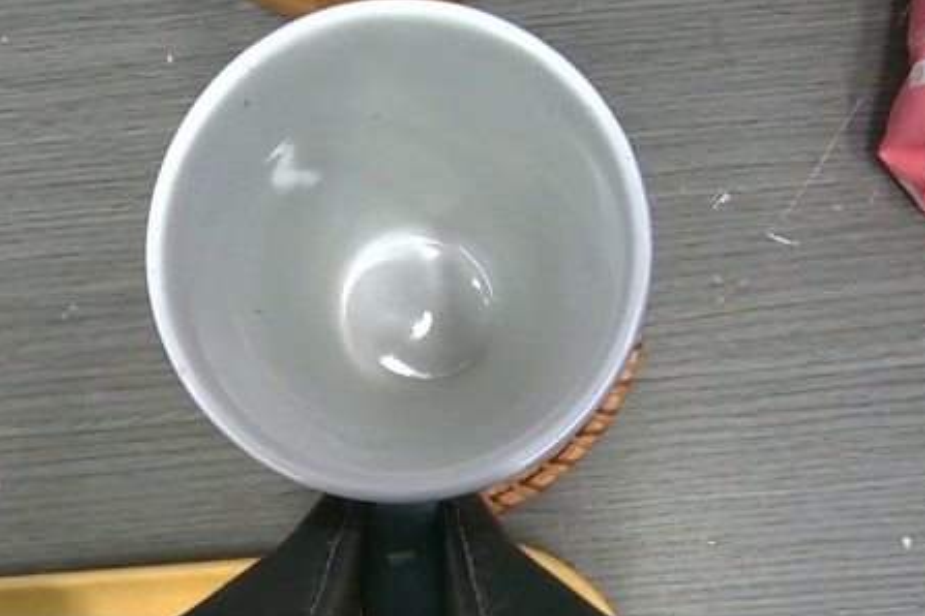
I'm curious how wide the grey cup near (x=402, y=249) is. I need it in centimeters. 6.9
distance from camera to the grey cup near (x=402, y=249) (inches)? 6.0
